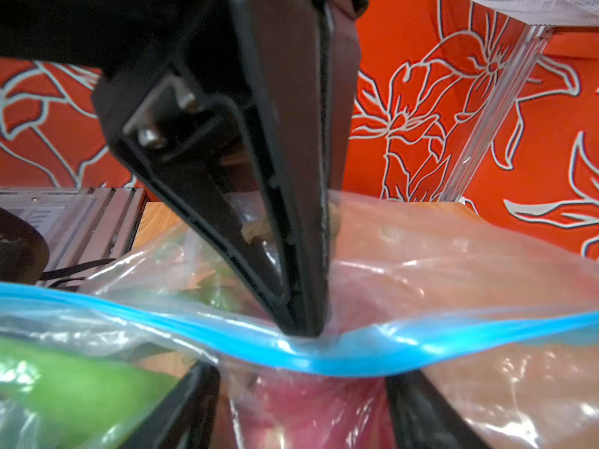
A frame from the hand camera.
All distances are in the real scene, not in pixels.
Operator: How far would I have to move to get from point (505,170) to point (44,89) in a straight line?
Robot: 85.8 centimeters
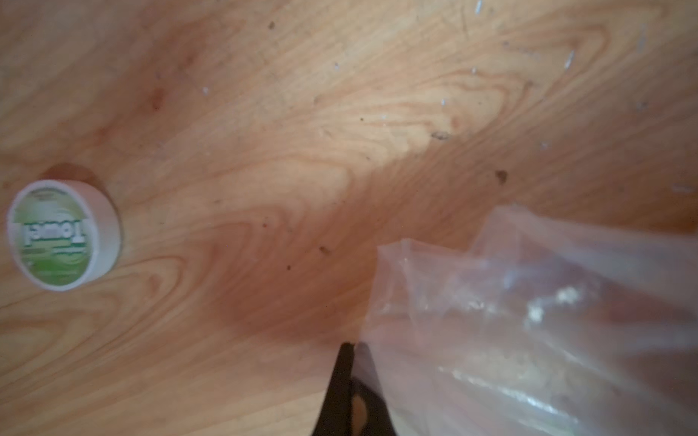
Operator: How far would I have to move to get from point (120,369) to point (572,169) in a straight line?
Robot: 21.4 centimeters
